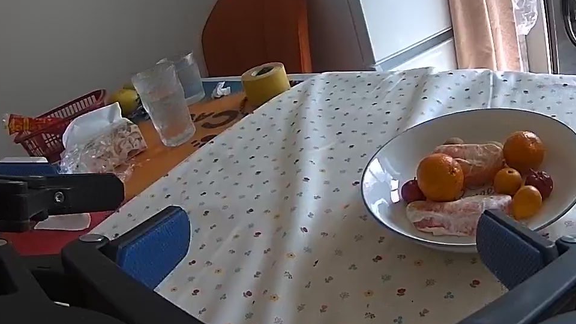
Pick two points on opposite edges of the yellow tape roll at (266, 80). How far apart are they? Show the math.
Physical size ≈ 8.1 cm
Edges: (244, 93), (286, 72)
Size in pixels = √((286 - 244)² + (93 - 72)²) = 47 px
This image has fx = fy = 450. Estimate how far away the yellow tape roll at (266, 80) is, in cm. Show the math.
Distance from the camera = focal length · physical size / size in pixels = 450 · 8.1 / 47 = 77.6 cm
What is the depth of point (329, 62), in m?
1.419
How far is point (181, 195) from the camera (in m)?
0.537
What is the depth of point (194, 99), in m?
0.887
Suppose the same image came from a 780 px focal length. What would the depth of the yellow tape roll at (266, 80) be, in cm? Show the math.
Distance from the camera = focal length · physical size / size in pixels = 780 · 8.1 / 47 = 134.4 cm
